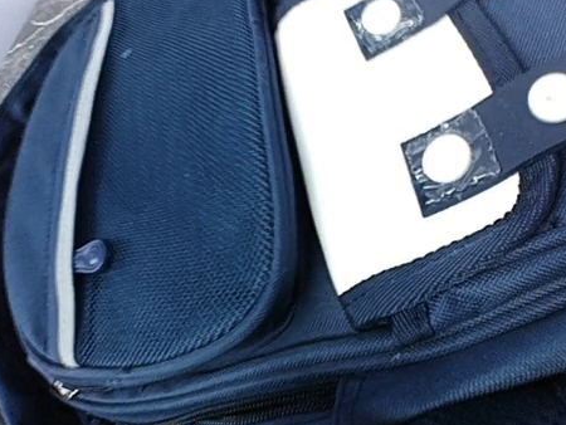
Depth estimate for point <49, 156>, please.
207 mm
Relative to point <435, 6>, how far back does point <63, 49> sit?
129 mm
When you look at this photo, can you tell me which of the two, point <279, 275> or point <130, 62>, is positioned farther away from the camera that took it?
Point <130, 62>
